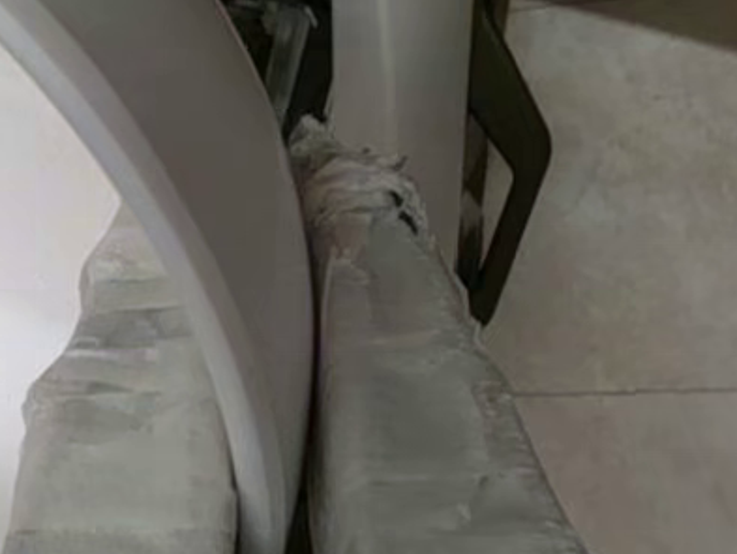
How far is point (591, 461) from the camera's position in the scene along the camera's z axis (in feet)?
3.485

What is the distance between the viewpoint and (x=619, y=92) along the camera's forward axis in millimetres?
936

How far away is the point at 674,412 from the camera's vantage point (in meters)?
1.031

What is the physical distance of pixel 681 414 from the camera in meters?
1.030

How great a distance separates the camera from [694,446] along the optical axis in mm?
1039

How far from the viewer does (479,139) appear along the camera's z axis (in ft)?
2.522

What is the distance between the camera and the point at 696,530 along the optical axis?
1.067m

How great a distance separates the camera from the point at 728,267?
0.977 meters

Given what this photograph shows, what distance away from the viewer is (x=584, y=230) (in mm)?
986
